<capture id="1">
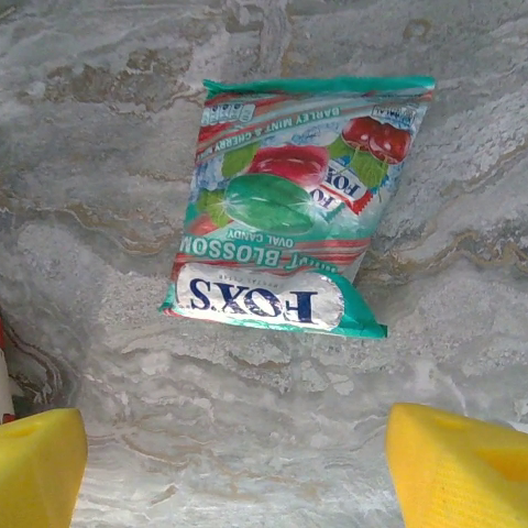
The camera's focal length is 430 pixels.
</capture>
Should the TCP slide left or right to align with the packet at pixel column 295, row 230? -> Right
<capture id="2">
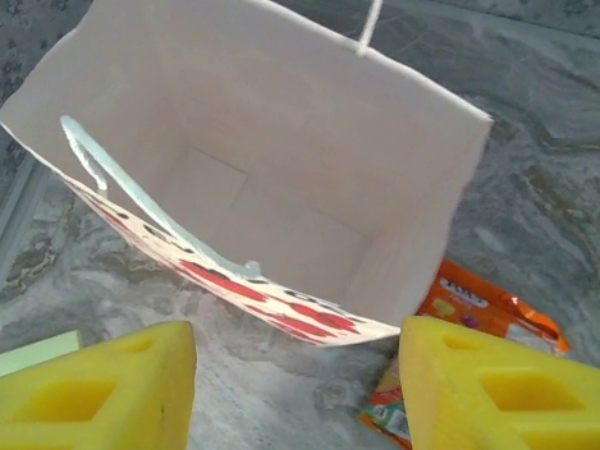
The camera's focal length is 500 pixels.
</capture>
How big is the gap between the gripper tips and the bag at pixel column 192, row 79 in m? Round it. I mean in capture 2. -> 0.29m
